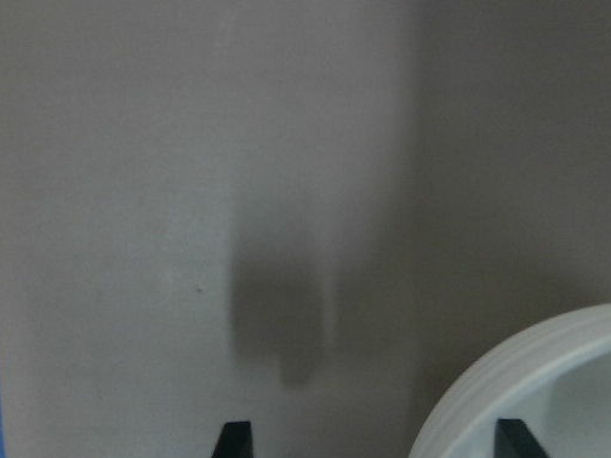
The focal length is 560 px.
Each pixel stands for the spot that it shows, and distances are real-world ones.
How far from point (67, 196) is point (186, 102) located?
0.167ft

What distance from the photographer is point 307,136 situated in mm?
186

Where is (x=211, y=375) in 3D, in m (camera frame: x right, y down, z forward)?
(-0.033, 0.052, 0.198)

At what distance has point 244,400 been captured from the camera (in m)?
0.199

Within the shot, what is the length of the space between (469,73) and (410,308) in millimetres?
80

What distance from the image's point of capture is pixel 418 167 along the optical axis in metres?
0.186

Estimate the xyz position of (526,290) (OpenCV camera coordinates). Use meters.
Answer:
(0.076, 0.021, 0.190)

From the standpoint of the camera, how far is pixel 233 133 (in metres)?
0.187

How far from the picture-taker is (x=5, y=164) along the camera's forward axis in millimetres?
189

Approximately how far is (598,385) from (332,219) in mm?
109

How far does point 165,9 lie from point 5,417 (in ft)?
0.497

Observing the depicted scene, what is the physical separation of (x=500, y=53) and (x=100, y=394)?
7.03 inches

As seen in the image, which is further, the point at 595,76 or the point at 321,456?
the point at 321,456

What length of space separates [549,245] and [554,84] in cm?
5.3

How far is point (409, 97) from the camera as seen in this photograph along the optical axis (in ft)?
0.600

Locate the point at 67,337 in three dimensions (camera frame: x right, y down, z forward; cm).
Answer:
(-8.2, 3.8, 19.7)

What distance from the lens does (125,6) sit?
0.182 meters

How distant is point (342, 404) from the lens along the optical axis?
198mm

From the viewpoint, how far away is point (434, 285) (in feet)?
0.627
